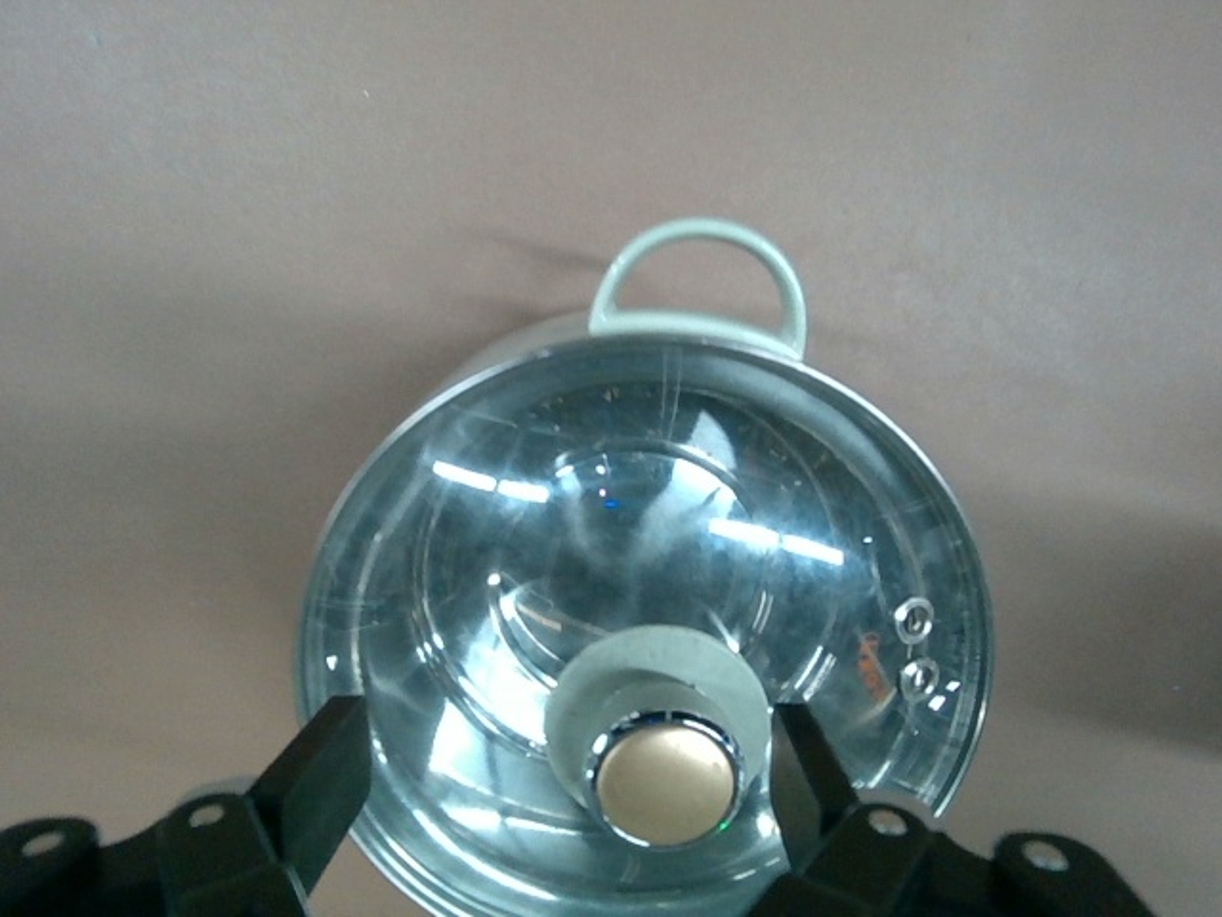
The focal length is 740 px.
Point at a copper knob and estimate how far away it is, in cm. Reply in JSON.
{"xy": [663, 782], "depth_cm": 19.7}
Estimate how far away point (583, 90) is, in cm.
33.5
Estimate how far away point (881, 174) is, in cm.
34.8
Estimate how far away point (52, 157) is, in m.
0.334
